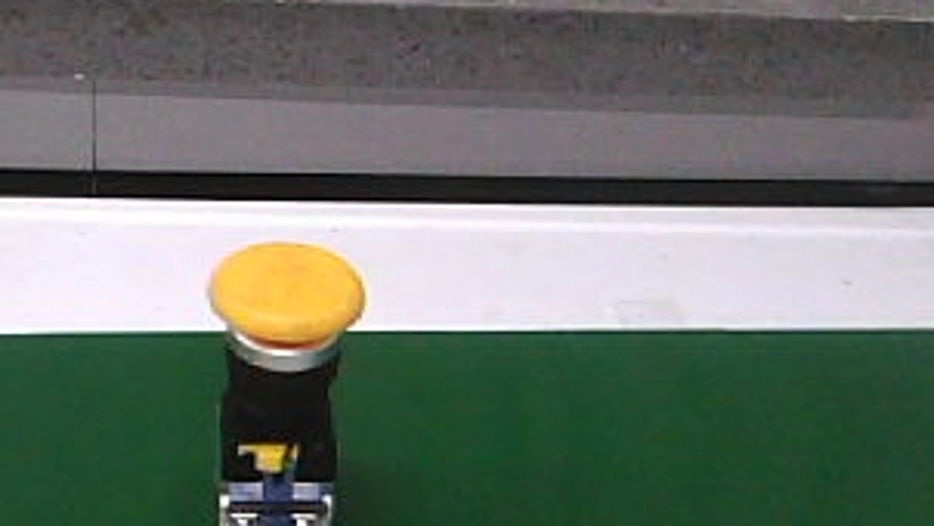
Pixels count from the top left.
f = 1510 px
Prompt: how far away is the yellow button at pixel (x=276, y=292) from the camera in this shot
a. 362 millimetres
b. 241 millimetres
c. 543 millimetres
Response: a. 362 millimetres

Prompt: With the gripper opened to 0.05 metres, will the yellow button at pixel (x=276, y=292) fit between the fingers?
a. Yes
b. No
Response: a. Yes

